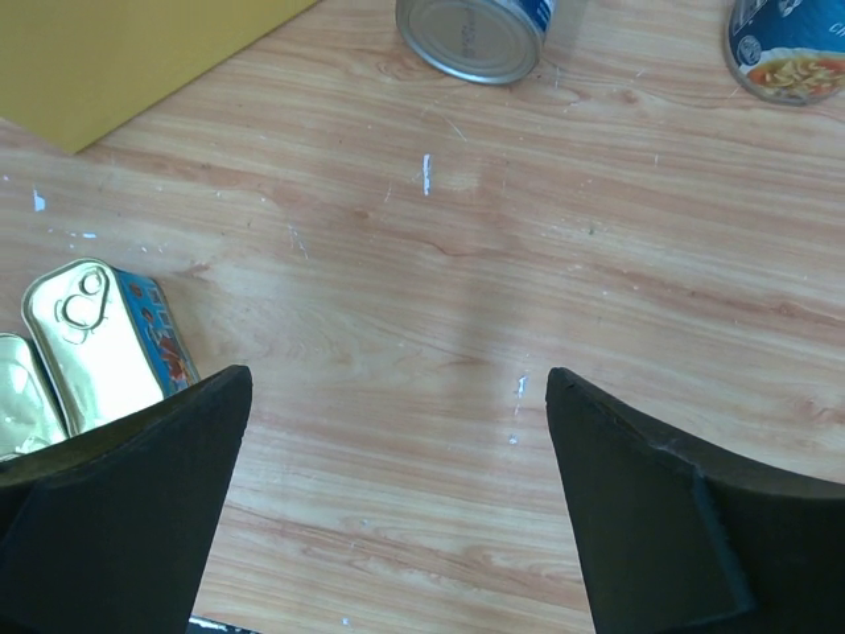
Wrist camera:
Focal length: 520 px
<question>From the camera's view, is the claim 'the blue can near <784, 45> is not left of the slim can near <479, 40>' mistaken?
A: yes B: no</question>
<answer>B: no</answer>
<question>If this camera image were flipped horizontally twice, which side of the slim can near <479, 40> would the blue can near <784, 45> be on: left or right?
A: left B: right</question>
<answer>B: right</answer>
